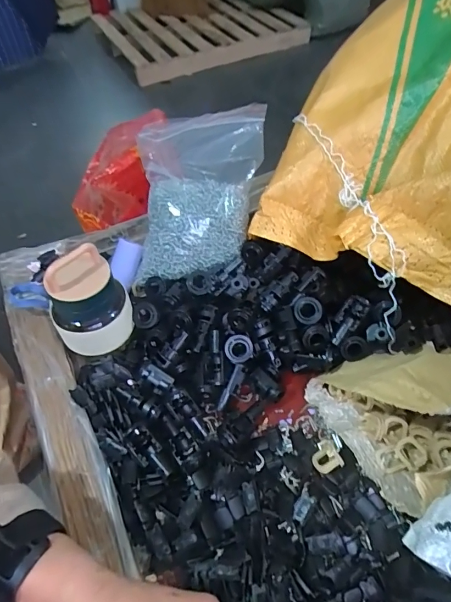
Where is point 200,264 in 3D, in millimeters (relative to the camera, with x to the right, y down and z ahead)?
(-28, -41, 451)

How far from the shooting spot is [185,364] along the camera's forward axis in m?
0.397

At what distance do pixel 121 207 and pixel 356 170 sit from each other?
52.0 cm

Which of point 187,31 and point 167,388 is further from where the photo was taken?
point 187,31

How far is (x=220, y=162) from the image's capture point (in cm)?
47.4

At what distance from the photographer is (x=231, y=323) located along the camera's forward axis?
0.400 metres

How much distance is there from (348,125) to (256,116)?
0.351ft

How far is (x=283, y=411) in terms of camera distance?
405mm

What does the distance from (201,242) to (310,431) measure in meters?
0.226

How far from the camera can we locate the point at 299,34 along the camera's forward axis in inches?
95.74

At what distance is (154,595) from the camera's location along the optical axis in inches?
9.38

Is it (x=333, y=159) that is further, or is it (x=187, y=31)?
(x=187, y=31)

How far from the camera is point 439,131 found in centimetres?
41.9

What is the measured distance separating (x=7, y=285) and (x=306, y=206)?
0.368 metres

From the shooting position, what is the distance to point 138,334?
1.419 feet

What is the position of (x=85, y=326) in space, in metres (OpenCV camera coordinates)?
(-0.136, 0.024, 0.390)

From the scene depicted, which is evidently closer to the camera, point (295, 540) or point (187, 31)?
point (295, 540)

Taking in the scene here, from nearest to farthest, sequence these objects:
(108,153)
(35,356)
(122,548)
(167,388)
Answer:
1. (122,548)
2. (167,388)
3. (35,356)
4. (108,153)

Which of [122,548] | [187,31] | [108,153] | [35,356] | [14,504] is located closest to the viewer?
[14,504]

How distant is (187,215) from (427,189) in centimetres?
24.0

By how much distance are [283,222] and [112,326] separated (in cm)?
21.2

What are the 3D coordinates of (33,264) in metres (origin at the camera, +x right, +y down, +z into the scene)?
(-0.241, -0.046, 0.504)

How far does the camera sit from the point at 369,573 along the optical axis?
0.308 m
